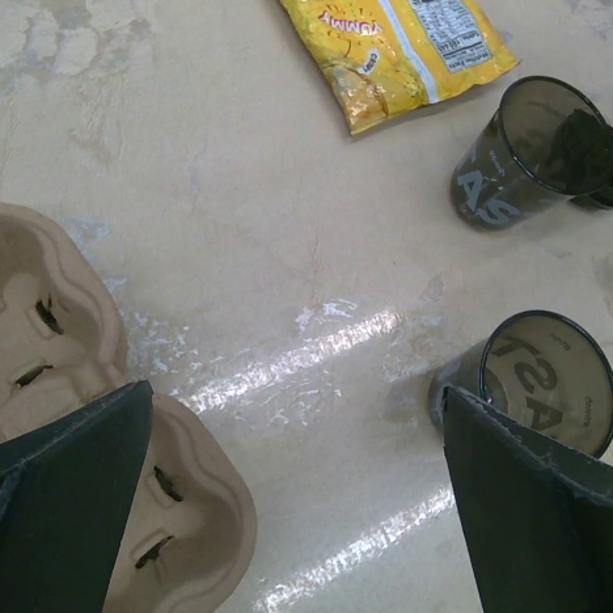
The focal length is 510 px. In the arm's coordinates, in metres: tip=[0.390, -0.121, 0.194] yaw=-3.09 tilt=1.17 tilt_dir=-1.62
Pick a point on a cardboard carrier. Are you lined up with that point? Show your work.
Cardboard carrier: pixel (13, 334)
Going straight down, the gripper lands at: (236, 441)
Error right in the picture ~ -0.121 m
Error up in the picture ~ 0.047 m
Picture right, in the arm's axes = (cos(yaw), sin(yaw)) = (cos(-3.09), sin(-3.09)) = (-0.999, -0.052)
Picture up, in the arm's axes = (-sin(yaw), cos(yaw)) = (0.052, -0.999)
Move = error right * picture right + error up * picture up = -0.121 * (-0.999, -0.052) + 0.047 * (0.052, -0.999) = (0.123, -0.041) m
Goal = tip + move = (0.390, -0.121) + (0.123, -0.041) = (0.513, -0.162) m
Distance to move = sqrt(0.123**2 + (-0.041)**2) = 0.130 m
Lined up (within 0.02 m)? 0.130 >= 0.02, so no
